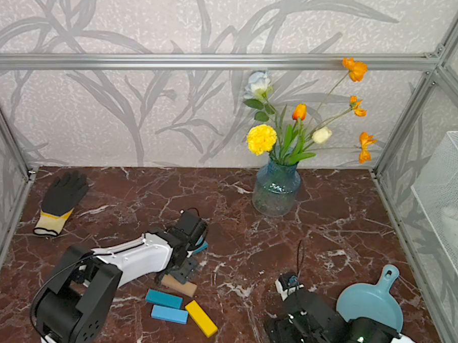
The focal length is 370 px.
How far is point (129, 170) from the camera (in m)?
1.237
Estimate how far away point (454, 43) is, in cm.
91.1
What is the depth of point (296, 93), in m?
1.063
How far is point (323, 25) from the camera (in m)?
0.917
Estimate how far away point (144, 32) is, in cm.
92.8
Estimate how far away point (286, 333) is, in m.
0.720
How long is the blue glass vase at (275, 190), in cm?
18.7
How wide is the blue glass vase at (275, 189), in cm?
11.2
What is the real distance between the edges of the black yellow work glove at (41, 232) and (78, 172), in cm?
24.0
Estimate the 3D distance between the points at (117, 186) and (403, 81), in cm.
88.4
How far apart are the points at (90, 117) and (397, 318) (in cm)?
98.8
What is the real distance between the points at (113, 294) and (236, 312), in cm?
47.0
